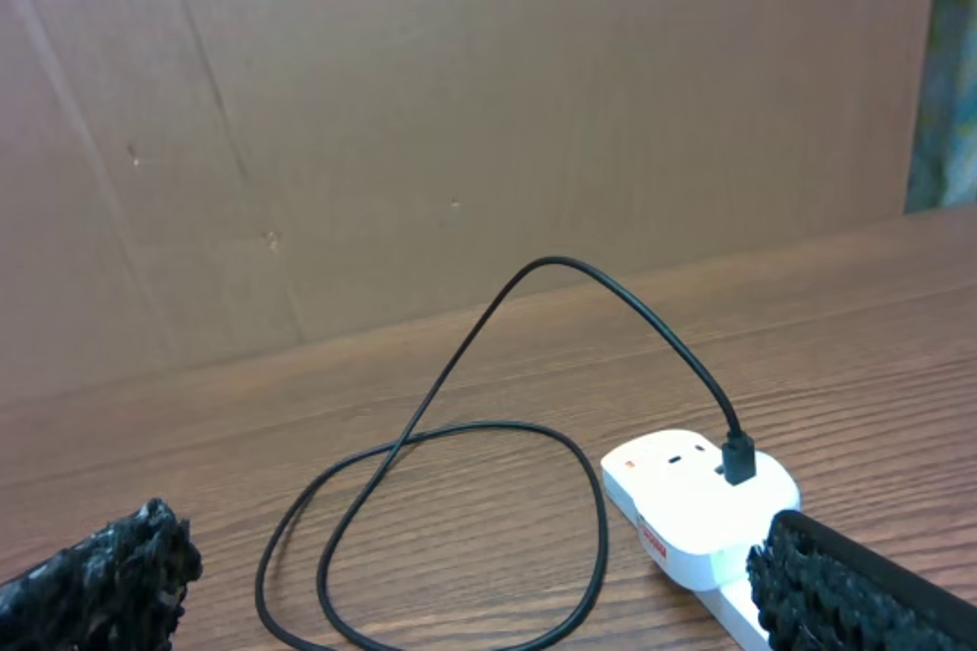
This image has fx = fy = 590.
Operator question: is the strip @ [695, 512] to the gripper's left in this view? Return JSON.

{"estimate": false}

Along the gripper's pointing direction, how far is the fingertip plane from the strip @ [695, 512] (inches)? Return JSON.

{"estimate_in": 5.1}

